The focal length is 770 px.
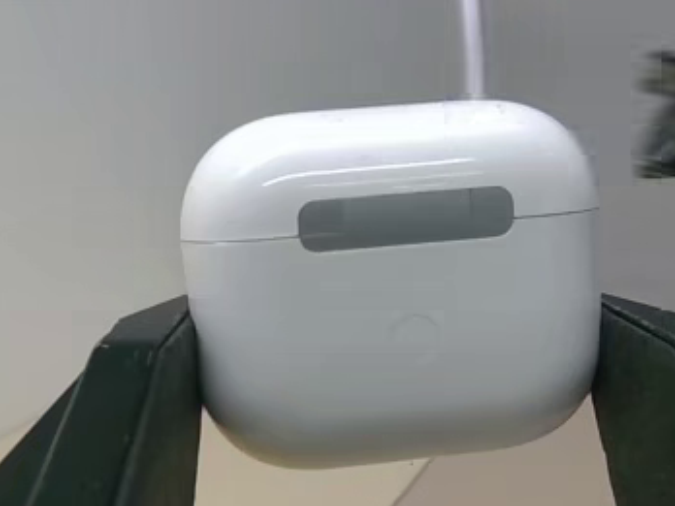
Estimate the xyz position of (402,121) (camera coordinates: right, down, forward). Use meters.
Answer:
(0.008, -0.015, 0.090)

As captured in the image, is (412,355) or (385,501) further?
(385,501)

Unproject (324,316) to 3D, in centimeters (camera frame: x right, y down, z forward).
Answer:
(-0.1, 0.7, 8.8)

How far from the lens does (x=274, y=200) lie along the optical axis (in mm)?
86

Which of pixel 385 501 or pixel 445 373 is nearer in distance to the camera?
pixel 445 373

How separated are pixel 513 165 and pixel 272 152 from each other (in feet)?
0.089

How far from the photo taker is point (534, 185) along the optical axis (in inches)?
3.43

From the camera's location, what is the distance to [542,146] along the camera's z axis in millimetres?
88

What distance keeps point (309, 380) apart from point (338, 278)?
12 mm

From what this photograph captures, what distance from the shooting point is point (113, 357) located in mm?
79

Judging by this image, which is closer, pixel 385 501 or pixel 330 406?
pixel 330 406

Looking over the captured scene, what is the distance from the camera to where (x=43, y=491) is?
6.2cm

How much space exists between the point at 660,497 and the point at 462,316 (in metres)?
0.028

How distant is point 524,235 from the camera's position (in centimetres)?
8.8

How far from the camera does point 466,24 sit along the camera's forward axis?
1.200 m

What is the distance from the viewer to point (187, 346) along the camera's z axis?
0.088 m

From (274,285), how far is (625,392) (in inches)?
1.67

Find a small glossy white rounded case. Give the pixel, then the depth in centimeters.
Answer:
(392, 276), 8.8 centimeters
